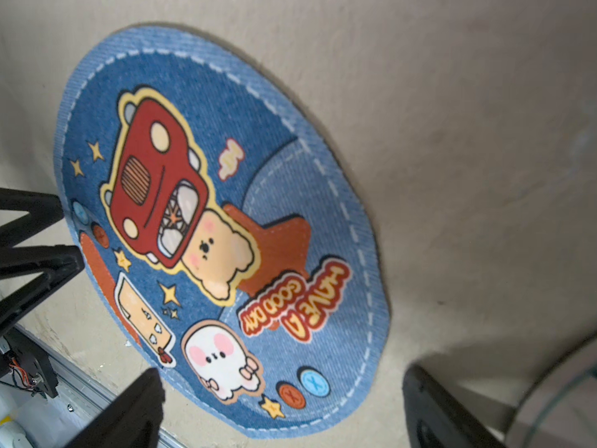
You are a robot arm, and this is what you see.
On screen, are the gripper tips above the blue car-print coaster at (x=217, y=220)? No
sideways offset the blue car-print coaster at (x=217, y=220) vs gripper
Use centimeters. Left: 2.6cm
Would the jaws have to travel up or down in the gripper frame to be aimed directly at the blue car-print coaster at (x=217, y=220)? Up
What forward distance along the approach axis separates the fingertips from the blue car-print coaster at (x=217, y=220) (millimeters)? 36mm
